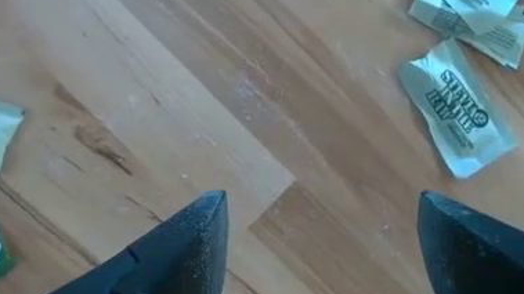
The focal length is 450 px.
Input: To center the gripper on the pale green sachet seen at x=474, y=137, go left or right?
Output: Right.
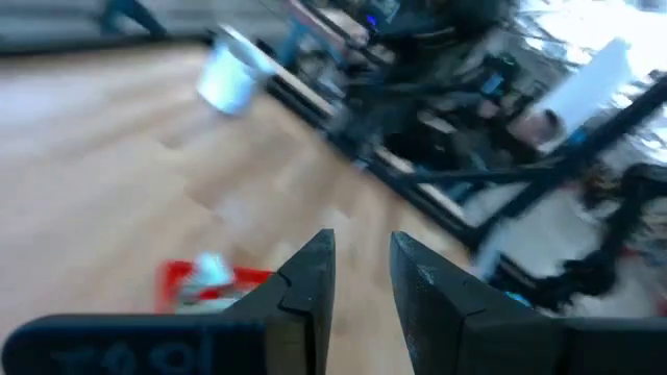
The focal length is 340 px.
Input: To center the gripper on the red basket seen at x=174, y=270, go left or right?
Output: Left.
